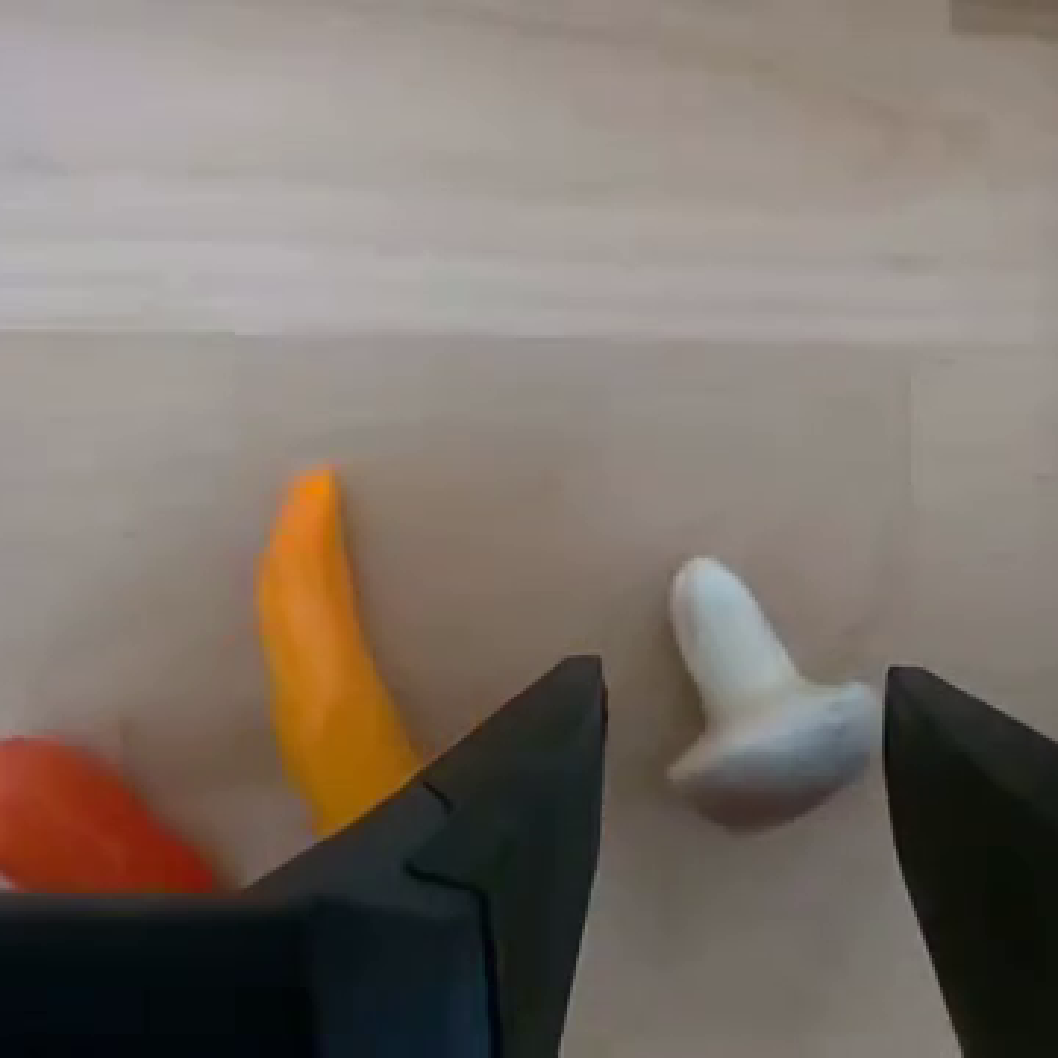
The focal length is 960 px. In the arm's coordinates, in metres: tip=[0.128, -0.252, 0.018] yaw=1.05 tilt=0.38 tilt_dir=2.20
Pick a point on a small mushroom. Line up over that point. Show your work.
Small mushroom: pixel (780, 750)
Where the gripper would land: (732, 679)
Error right in the picture ≈ 0.004 m
Error up in the picture ≈ -0.008 m
Picture right, in the arm's axes = (cos(yaw), sin(yaw)) = (cos(1.05), sin(1.05)) = (0.498, 0.867)
Picture up, in the arm's axes = (-sin(yaw), cos(yaw)) = (-0.867, 0.498)
Move = error right * picture right + error up * picture up = 0.004 * (0.498, 0.867) + (-0.008) * (-0.867, 0.498) = (0.009, -0.001) m
Target = tip + move = (0.128, -0.252) + (0.009, -0.001) = (0.137, -0.253) m
Distance to move = sqrt(0.009^2 + (-0.001)^2) = 0.009 m
Lined up before moving (within 0.02 m)? 0.009 < 0.02, so yes
